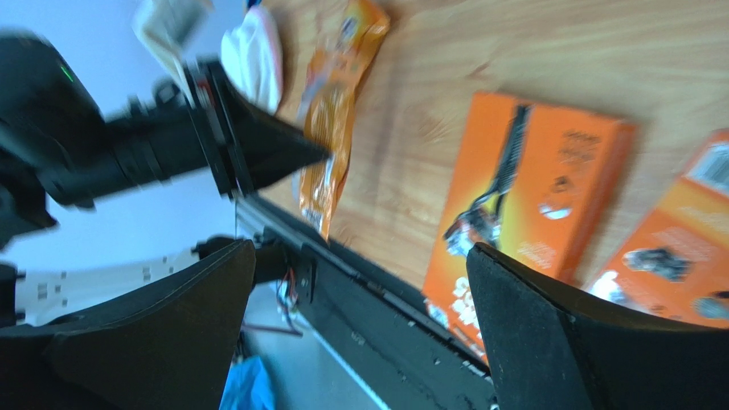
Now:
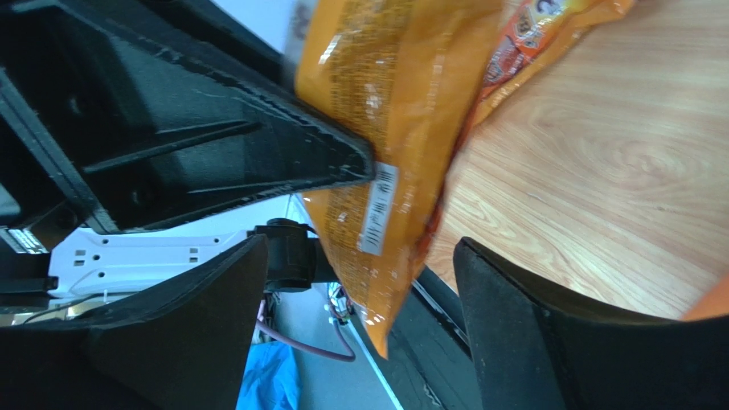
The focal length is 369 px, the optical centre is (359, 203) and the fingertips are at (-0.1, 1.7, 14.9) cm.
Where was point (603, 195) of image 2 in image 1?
[410, 144]
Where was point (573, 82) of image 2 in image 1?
[382, 76]
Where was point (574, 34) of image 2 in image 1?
[374, 46]
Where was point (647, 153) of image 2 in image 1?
[423, 110]
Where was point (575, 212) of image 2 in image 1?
[402, 162]
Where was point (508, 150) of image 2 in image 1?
[361, 133]
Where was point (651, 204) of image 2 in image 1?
[432, 141]
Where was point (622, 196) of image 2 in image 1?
[419, 142]
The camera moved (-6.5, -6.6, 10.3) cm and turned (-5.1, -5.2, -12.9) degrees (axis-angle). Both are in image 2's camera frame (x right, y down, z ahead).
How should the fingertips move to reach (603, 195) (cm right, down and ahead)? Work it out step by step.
Same point in image 1: (410, 144)
Lens distortion: small
Corrected for the turn = (410, 144) rotated by (5.1, 5.2, 12.9) degrees = (462, 126)
Disparity in x = 462 − 603 = -141 px
Pixels from centre = 462 − 359 = 103 px
Depth = (focal length × move right − pixels from centre × move ahead) ÷ disparity = (369 × (-6.5) − 103 × 10.3) ÷ (-141) = (-2398.5 − 1060.9) ÷ (-141) = -3459.4 ÷ (-141) = 24.5 cm
Right of the camera ≈ 16.4 cm
Down from the camera ≈ -0.6 cm
From the fingertips = (right, down, depth) − fingertips = (16.4, -0.6, 24.5) − (-0.1, 1.7, 14.9) = (16.5, -2.3, 9.6) cm
Between the fingers? no
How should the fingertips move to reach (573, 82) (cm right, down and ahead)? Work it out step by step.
Same point in image 1: (382, 76)
Lens distortion: small
Corrected for the turn = (382, 76) rotated by (5.1, 5.2, 12.9) degrees = (450, 49)
Disparity in x = 450 − 573 = -123 px
Pixels from centre = 450 − 359 = 91 px
Depth = (focal length × move right − pixels from centre × move ahead) ÷ disparity = (369 × (-6.5) − 91 × 10.3) ÷ (-123) = (-2398.5 − 937.3) ÷ (-123) = -3335.8 ÷ (-123) = 27.1 cm
Right of the camera ≈ 15.8 cm
Down from the camera ≈ -9.1 cm
From the fingertips = (right, down, depth) − fingertips = (15.8, -9.1, 27.1) − (-0.1, 1.7, 14.9) = (15.9, -10.8, 12.2) cm
Between the fingers? no
